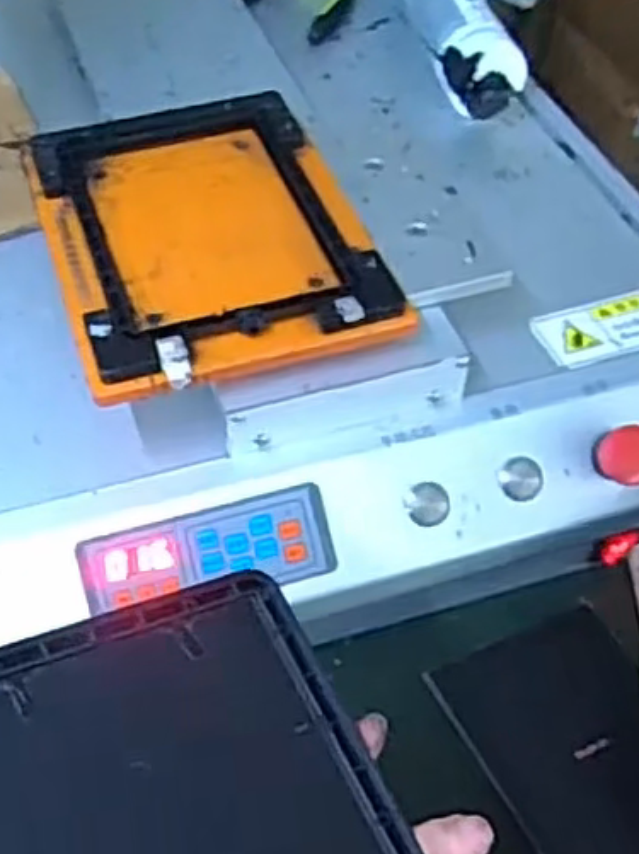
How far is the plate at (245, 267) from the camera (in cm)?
50.9
